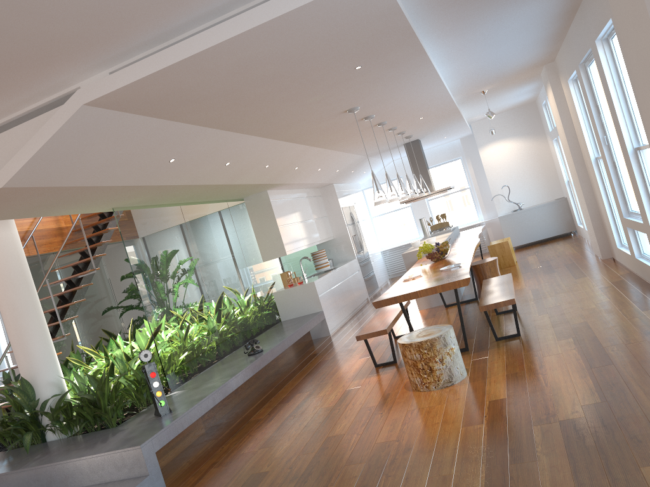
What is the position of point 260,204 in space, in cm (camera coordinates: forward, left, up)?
(819, 94, 57)

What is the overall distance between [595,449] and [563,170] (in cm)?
844

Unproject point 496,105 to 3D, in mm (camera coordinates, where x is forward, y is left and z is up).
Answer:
(10003, -3051, 2453)

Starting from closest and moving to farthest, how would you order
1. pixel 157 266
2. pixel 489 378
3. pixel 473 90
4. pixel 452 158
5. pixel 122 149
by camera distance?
pixel 122 149 < pixel 489 378 < pixel 157 266 < pixel 473 90 < pixel 452 158

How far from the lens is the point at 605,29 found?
14.9 feet

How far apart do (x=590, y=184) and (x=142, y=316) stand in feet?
23.1

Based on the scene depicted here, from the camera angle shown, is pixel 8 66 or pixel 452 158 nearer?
pixel 8 66

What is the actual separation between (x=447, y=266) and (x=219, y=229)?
3.10m

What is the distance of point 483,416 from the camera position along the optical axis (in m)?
3.60

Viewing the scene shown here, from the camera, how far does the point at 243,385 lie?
6.04 metres

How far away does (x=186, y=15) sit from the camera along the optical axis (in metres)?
2.91

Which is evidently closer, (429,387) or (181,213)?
(429,387)

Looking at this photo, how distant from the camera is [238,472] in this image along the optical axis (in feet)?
12.9

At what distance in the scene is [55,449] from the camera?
4606 millimetres

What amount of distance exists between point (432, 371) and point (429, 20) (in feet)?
8.73

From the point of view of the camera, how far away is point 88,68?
3.19m

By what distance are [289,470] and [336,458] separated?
324 mm

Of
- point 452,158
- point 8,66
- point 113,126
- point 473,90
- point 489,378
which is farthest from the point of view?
point 452,158

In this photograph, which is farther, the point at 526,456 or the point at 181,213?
the point at 181,213

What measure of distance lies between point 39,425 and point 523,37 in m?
5.86

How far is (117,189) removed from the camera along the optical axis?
15.2ft

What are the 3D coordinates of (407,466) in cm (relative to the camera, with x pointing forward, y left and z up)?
(323, -47, -128)

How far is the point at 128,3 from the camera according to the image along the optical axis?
2.61 metres
